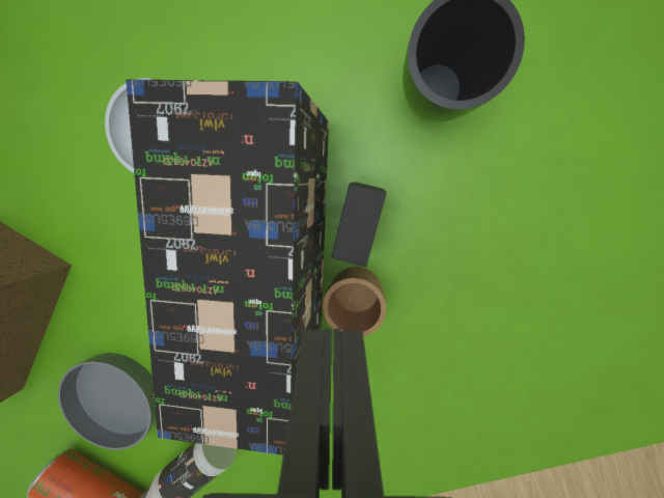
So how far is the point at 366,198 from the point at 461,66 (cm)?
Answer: 13.5
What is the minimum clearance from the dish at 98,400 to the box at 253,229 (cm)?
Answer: 10.5
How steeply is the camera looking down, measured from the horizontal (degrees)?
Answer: 76
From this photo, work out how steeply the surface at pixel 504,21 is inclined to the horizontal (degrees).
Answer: 89
